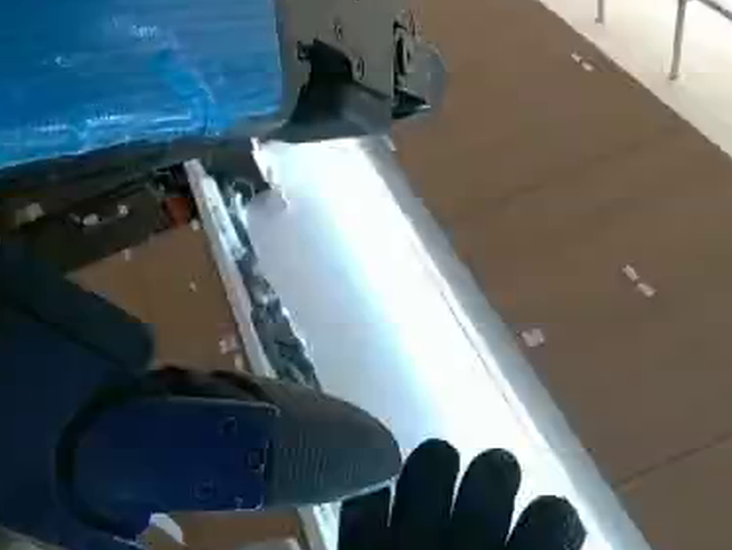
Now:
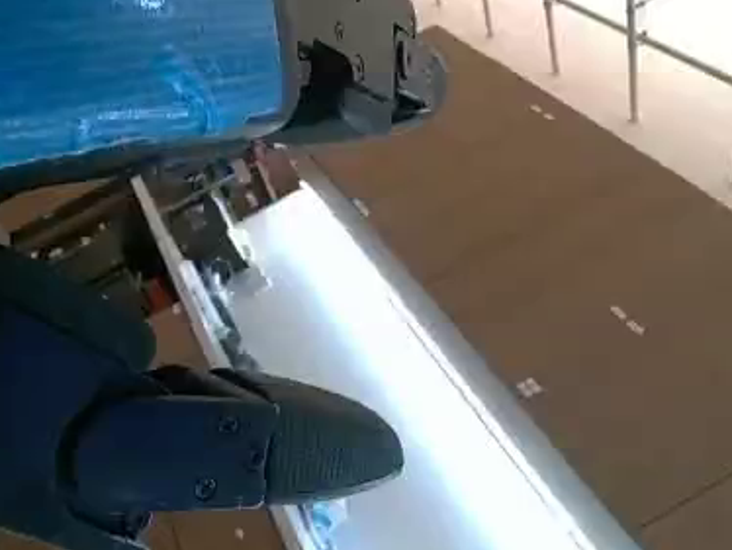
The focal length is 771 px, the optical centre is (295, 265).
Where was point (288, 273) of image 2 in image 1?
[310, 207]
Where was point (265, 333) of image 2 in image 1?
[281, 260]
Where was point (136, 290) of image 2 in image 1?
[156, 202]
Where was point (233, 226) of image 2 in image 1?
[259, 147]
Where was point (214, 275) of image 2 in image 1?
[235, 194]
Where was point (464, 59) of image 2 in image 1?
out of view
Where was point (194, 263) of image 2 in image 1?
[216, 180]
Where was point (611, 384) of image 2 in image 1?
[614, 342]
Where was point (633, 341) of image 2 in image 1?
[640, 305]
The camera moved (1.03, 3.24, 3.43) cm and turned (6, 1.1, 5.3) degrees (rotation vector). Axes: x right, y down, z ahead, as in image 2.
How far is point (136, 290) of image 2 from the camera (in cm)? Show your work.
In image 1: (156, 202)
Lens distortion: small
Without the rotation = (156, 202) rotated by (-6, -1.1, -5.3) degrees = (139, 296)
Parallax in y = 296 - 290 = 6 px, too small to triangulate
Estimated depth ≈ 306.2 cm
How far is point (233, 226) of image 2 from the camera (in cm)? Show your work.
In image 1: (259, 147)
Lens distortion: small
Without the rotation = (259, 147) rotated by (-6, -1.1, -5.3) degrees = (238, 233)
Parallax in y = 233 - 226 = 7 px, too small to triangulate
Estimated depth ≈ 366.4 cm
